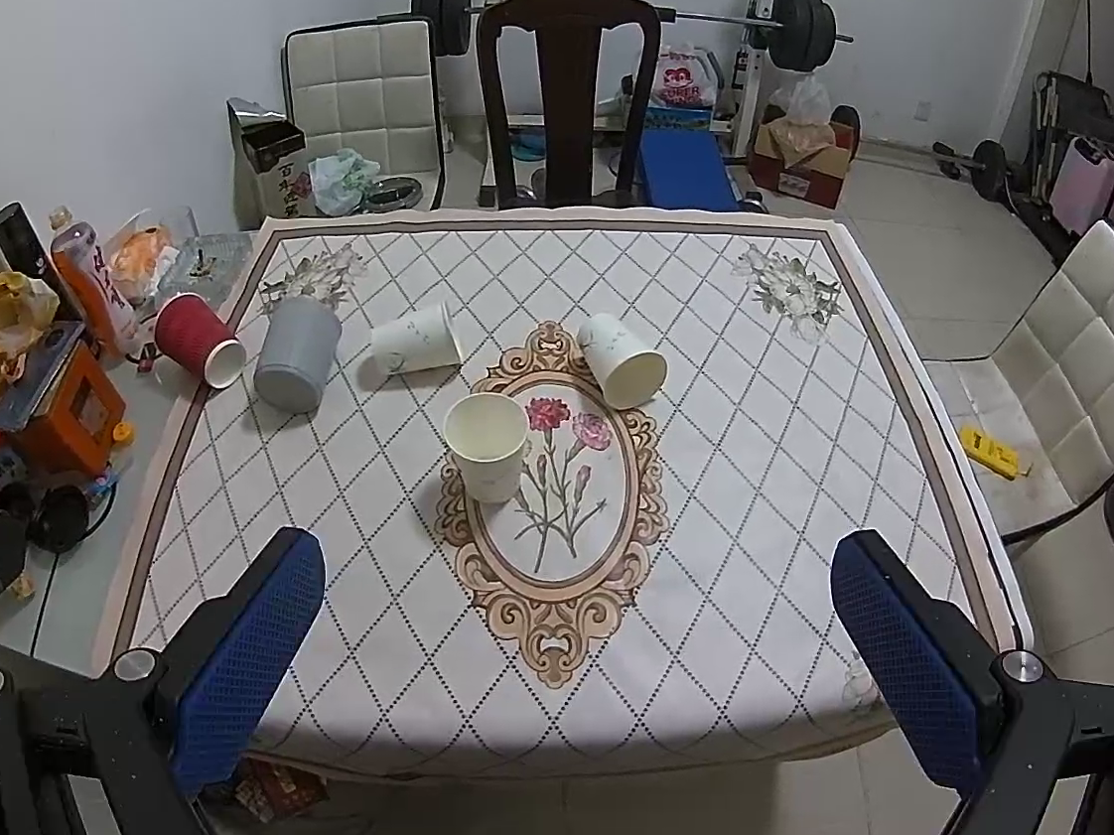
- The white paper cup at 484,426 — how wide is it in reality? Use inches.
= 2.6
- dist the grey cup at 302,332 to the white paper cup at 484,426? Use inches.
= 9.4
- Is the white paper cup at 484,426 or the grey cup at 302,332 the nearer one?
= white paper cup
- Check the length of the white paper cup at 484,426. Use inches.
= 3.9
